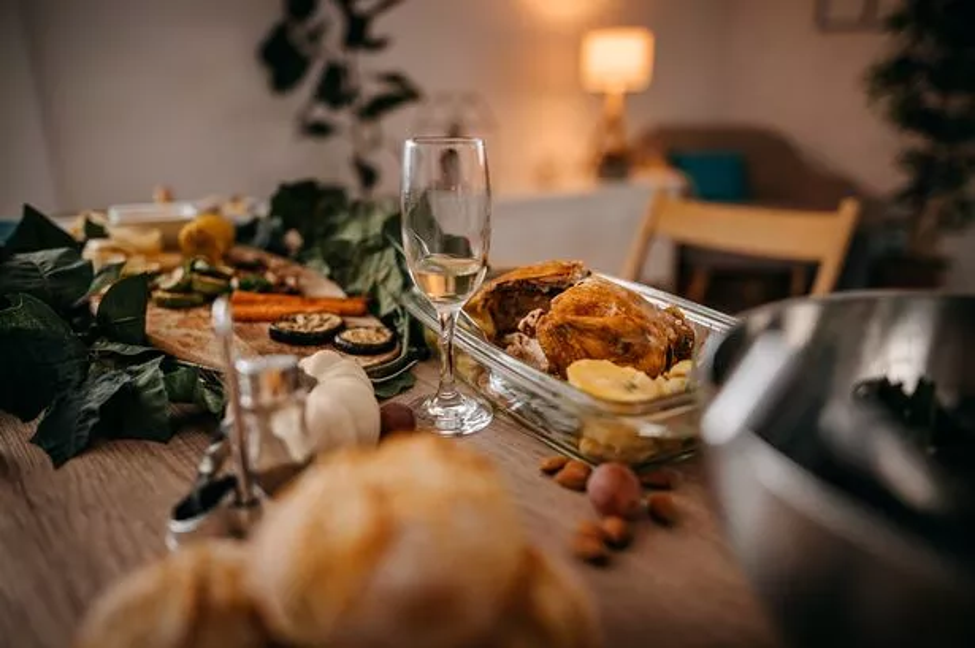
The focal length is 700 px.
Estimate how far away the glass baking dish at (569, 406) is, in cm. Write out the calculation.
Endpoints: (404, 306), (697, 398)
True span ≈ 24.9 cm
Span in the image = √((697 − 404)² + (398 − 306)²) = 307 px
Depth = focal length × true span ÷ span in the image = 700 × 24.9 ÷ 307 = 56.8 cm
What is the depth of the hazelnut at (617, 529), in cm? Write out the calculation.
Endpoints: (599, 529), (630, 529)
True span ≈ 2.1 cm
Span in the image = 630 − 599 = 31 px
Depth = focal length × true span ÷ span in the image = 700 × 2.1 ÷ 31 = 47.4 cm
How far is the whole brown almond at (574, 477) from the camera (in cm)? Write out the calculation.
Endpoints: (553, 476), (585, 487)
True span ≈ 2.7 cm
Span in the image = √((585 − 553)² + (487 − 476)²) = 34 px
Depth = focal length × true span ÷ span in the image = 700 × 2.7 ÷ 34 = 55.6 cm
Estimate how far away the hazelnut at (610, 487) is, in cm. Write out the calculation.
Endpoints: (586, 490), (642, 490)
True span ≈ 4.0 cm
Span in the image = 642 − 586 = 56 px
Depth = focal length × true span ÷ span in the image = 700 × 4.0 ÷ 56 = 50.0 cm
